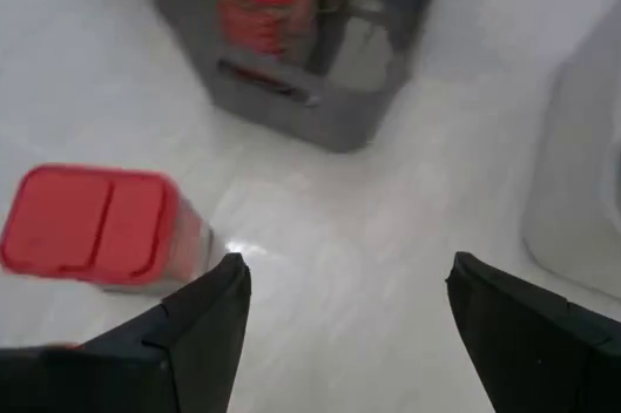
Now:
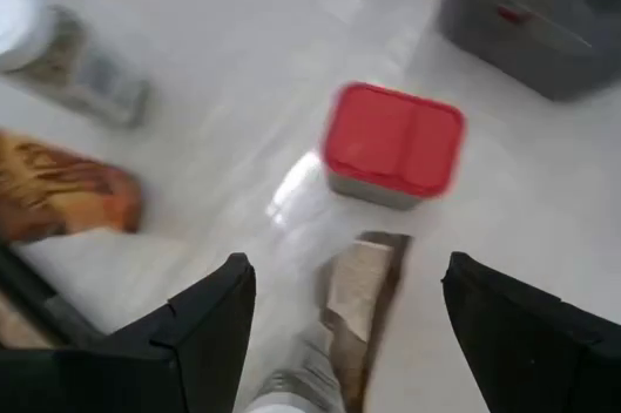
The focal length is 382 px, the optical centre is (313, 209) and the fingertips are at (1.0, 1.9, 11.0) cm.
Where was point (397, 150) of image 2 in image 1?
[92, 234]
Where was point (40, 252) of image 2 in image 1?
out of view
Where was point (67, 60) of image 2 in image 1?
out of view
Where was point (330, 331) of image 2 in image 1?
out of view
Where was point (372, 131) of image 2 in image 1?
[58, 217]
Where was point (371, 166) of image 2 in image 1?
[57, 258]
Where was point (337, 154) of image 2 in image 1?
[13, 254]
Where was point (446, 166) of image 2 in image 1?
[154, 241]
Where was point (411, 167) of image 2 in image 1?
[107, 251]
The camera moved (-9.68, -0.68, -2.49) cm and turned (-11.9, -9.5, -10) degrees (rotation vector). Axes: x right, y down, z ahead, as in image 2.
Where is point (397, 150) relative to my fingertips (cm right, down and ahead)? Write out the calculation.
Same point in image 1: (92, 234)
Lens distortion: small
Corrected for the turn = (92, 234) rotated by (11.9, 9.5, 10) degrees = (173, 124)
Parallax in x = 173 - 397 = -224 px
Pixels from centre = 173 - 313 = -140 px
Depth = (focal length * move right - pixels from centre * move ahead) / parallax = (382 * (-9.68) - (-140) * (-2.49)) / (-224) = (-3697.76 - 348.6) / (-224) = -4046.36 / (-224) = 18.1 cm
Right of the camera = (x - centre x) * depth / focal length = (397 - 313) * 18.1 / 382 = 4.0 cm
Down from the camera = (y - centre y) * depth / focal length = (150 - 209) * 18.1 / 382 = -2.8 cm
Offset = (right, down, depth) - fingertips = (4.0, -2.8, 18.1) - (1.0, 1.9, 11.0) = (3.0, -4.7, 7.1) cm
Between the fingers? no
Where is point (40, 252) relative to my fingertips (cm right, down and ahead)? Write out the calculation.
Same point in image 1: out of view, so can't triangulate
Depth ≈ 26.0 cm
Right of the camera ≈ -18.8 cm
Down from the camera ≈ 3.0 cm
Offset = (right, down, depth) - fingertips = (-18.8, 3.0, 26.0) - (1.0, 1.9, 11.0) = (-19.8, 1.1, 15.0) cm
Between the fingers? no
